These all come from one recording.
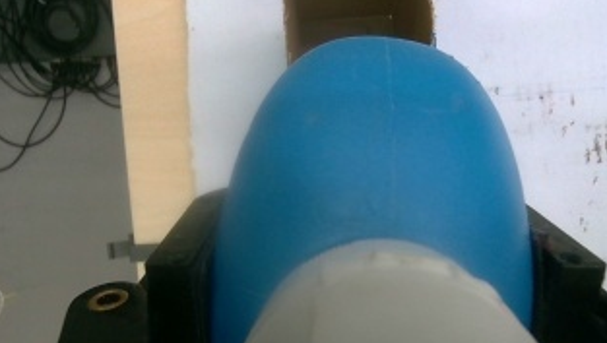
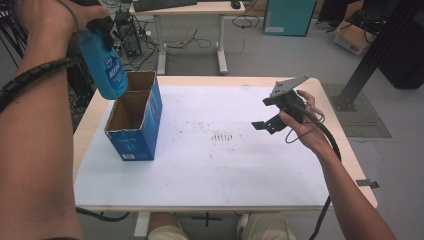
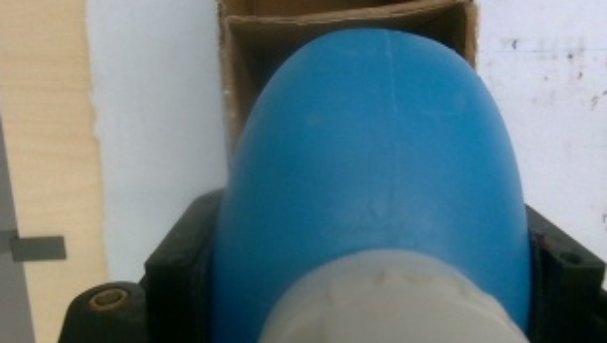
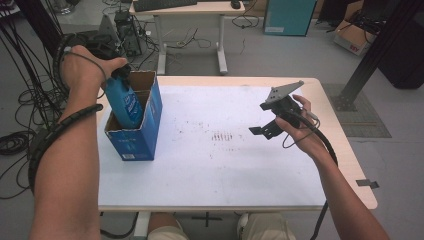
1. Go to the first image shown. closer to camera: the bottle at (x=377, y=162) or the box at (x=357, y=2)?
bottle
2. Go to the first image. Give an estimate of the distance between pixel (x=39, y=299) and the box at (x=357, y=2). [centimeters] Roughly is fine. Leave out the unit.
126
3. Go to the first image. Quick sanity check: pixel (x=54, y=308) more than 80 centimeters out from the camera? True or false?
True
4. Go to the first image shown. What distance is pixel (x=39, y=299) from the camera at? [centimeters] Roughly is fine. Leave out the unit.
120
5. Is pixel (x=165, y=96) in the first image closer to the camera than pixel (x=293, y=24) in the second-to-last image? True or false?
False
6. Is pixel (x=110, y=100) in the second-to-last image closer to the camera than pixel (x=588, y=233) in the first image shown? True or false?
True
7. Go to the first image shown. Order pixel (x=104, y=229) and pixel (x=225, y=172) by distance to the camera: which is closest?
pixel (x=225, y=172)
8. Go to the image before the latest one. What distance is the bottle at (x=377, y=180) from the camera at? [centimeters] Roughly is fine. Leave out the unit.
7
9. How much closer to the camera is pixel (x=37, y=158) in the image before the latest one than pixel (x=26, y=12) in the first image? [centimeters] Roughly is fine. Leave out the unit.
79
